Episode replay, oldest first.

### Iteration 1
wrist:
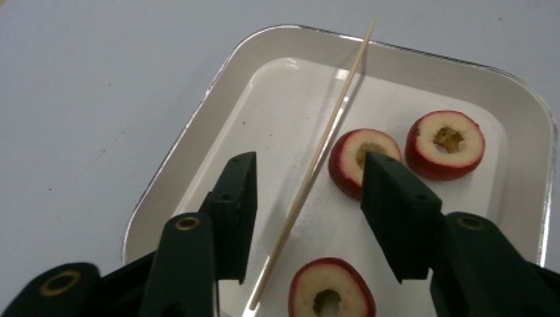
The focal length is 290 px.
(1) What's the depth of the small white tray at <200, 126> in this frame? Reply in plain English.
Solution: The small white tray at <200, 126> sits 14.3 cm from the camera.
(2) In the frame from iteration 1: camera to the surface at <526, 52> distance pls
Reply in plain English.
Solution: As far as I can tell, the surface at <526, 52> is 15.2 cm from the camera.

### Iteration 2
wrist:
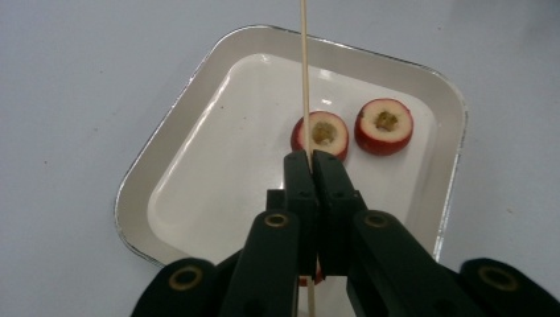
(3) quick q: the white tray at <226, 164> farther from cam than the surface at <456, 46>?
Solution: Nope

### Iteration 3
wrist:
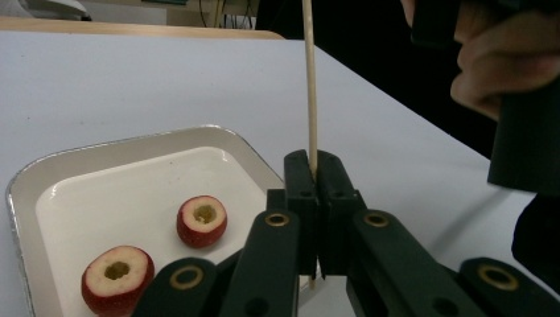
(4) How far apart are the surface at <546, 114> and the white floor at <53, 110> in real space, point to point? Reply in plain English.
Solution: Going straight from the surface at <546, 114> to the white floor at <53, 110> covers 30.9 cm.
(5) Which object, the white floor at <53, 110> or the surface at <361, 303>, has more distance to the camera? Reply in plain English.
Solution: When the white floor at <53, 110> and the surface at <361, 303> are compared by camera distance, the farther is the white floor at <53, 110>.
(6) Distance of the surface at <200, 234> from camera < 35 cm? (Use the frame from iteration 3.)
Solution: Yep

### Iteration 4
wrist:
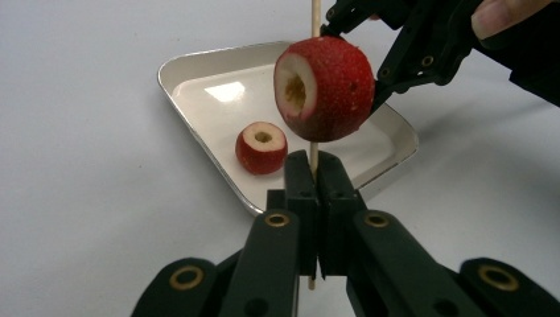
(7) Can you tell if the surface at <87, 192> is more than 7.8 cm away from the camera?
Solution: Yep

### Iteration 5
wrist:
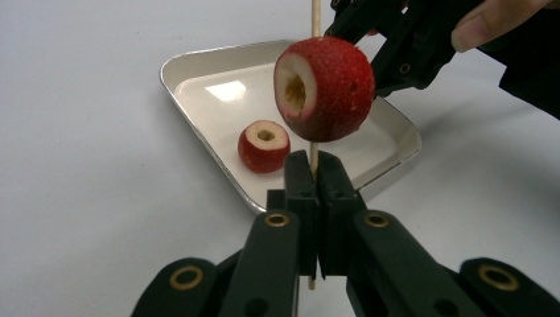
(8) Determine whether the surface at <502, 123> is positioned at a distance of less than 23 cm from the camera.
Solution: Nope
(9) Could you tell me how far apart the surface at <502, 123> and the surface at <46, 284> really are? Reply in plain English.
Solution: Straight-line distance, the surface at <502, 123> to the surface at <46, 284>: 38.2 cm.
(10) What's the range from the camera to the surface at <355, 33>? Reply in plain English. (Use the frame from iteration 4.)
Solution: In camera coordinates, the surface at <355, 33> has a depth of 36.3 cm.
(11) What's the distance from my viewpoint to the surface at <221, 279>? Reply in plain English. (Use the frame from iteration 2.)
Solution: The surface at <221, 279> has a depth from the camera of 6.0 cm.

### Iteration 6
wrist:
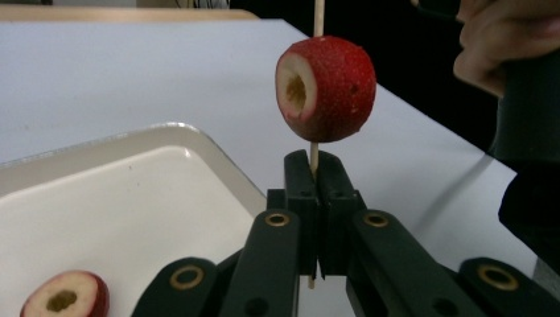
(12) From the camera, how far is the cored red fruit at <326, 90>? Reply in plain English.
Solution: In camera coordinates, the cored red fruit at <326, 90> has a depth of 7.5 cm.
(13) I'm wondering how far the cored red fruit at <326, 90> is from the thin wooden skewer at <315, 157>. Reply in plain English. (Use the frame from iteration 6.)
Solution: The thin wooden skewer at <315, 157> and the cored red fruit at <326, 90> are 2.4 cm apart.
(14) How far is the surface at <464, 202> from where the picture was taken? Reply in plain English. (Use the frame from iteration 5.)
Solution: The image puts the surface at <464, 202> at a depth of 20.2 cm.
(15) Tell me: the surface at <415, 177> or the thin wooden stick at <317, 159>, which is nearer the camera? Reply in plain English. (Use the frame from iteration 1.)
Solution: Measured from the camera, the closer of the surface at <415, 177> and the thin wooden stick at <317, 159> is the surface at <415, 177>.
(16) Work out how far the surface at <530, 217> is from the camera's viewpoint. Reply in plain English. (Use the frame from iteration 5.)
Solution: The surface at <530, 217> is at a depth of 20.9 cm.
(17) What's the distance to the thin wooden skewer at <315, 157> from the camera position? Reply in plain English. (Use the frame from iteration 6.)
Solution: The camera's distance to the thin wooden skewer at <315, 157> comes out to 9.1 cm.
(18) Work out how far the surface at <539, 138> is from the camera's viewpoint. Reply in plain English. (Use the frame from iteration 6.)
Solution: Along the camera's viewing axis, the surface at <539, 138> is 10.2 cm out.
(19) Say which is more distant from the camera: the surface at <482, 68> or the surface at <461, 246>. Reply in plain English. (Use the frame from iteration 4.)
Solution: Measured from the camera, the farther of the surface at <482, 68> and the surface at <461, 246> is the surface at <482, 68>.
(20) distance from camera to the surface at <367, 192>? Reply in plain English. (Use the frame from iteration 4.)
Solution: The distance from the camera to the surface at <367, 192> is 18.8 cm.
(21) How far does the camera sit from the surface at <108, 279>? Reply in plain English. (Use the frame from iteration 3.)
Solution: The camera is separated from the surface at <108, 279> by 13.0 cm.
